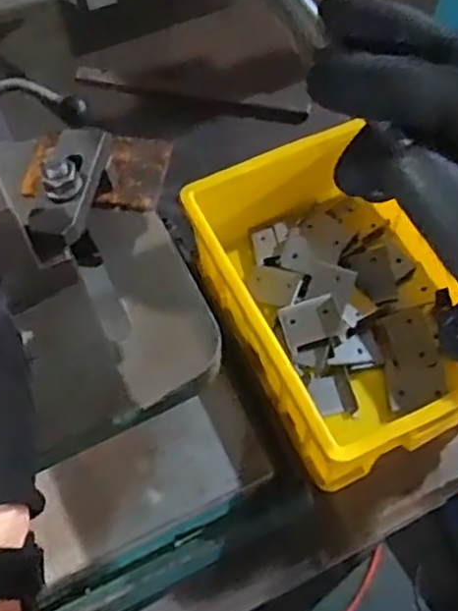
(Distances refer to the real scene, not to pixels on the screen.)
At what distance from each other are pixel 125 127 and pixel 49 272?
522 millimetres

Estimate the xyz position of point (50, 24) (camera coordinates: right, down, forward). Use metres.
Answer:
(-0.348, -0.549, 1.264)

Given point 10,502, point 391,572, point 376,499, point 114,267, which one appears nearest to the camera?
point 10,502

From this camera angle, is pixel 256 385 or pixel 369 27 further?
pixel 256 385

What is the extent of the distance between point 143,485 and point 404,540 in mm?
863

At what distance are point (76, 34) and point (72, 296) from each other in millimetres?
991

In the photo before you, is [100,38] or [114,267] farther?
[100,38]

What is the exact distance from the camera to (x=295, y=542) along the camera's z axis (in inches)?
25.51

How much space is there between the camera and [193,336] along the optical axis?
46.5 centimetres

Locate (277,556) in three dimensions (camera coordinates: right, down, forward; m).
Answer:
(0.046, 0.230, 0.645)

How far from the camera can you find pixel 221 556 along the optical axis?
2.107 feet

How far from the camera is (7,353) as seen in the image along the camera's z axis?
0.371 m

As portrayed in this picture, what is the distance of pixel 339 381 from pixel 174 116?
0.445 m

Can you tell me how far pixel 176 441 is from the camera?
64.4cm

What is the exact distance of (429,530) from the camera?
1.328 metres

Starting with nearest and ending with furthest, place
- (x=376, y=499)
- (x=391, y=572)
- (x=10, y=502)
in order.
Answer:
1. (x=10, y=502)
2. (x=376, y=499)
3. (x=391, y=572)

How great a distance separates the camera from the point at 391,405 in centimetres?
71.4

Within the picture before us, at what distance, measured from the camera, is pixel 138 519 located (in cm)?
61.6

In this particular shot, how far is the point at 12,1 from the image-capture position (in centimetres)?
121.2

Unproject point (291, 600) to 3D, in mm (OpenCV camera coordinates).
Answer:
(125, 578, 1387)

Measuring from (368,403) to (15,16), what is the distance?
996 millimetres

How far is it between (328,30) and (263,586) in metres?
0.545

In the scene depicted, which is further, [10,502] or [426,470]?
[426,470]
